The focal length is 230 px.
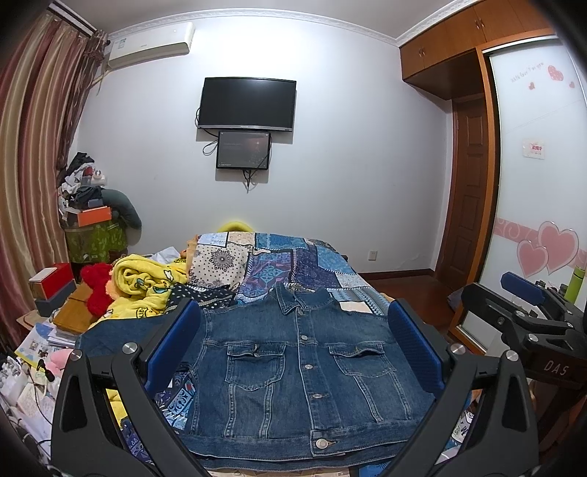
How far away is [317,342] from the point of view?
487 millimetres

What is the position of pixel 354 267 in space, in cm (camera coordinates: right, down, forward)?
(57.6, 29.0, 209.8)

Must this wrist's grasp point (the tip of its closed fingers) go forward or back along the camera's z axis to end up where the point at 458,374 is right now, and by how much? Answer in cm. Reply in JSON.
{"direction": "back", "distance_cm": 7.9}

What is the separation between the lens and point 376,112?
1713mm

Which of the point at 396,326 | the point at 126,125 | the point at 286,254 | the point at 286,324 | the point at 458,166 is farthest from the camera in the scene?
the point at 458,166

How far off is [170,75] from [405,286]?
292.1 centimetres

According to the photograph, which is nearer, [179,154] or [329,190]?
[179,154]

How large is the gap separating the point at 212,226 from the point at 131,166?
2.947 ft

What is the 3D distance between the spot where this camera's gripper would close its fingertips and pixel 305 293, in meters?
0.562

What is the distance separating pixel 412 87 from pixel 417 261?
1.887 metres

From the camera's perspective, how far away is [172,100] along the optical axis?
137.9 centimetres

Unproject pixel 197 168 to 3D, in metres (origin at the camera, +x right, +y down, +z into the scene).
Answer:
(-0.747, -0.531, 1.588)

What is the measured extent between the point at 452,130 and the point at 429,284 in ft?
5.621

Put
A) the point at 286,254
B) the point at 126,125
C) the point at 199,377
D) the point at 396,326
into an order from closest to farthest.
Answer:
the point at 396,326 < the point at 199,377 < the point at 286,254 < the point at 126,125

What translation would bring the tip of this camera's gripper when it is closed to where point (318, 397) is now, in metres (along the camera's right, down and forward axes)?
(0.039, 0.221, 0.161)

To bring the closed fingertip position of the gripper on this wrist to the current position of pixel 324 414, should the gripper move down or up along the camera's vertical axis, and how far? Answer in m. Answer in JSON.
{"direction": "down", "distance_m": 0.225}

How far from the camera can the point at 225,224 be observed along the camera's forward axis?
1.754 m

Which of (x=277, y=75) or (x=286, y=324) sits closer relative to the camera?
(x=286, y=324)

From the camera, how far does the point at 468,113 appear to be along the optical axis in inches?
59.82

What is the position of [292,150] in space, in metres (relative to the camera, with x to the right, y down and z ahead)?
(-0.009, -0.676, 1.690)

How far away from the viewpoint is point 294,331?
522 millimetres

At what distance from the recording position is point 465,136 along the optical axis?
1640mm

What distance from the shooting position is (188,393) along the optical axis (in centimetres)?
30.5

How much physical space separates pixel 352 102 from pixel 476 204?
1493mm

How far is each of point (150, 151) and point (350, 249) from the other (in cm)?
194.5

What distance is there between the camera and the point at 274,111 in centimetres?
151.7

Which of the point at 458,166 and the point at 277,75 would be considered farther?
the point at 458,166
